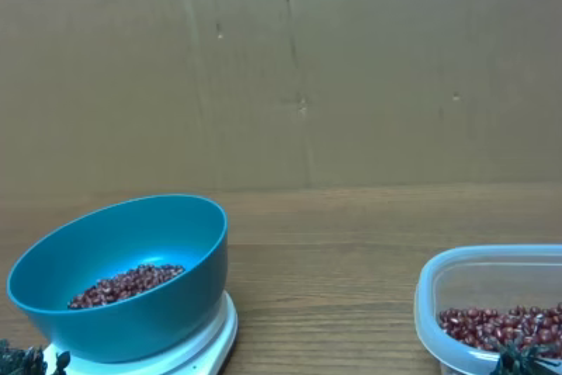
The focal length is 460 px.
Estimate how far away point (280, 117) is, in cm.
62.7
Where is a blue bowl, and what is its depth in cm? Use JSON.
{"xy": [165, 229], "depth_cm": 43.0}
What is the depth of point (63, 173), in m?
0.783
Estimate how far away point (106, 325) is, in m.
0.288
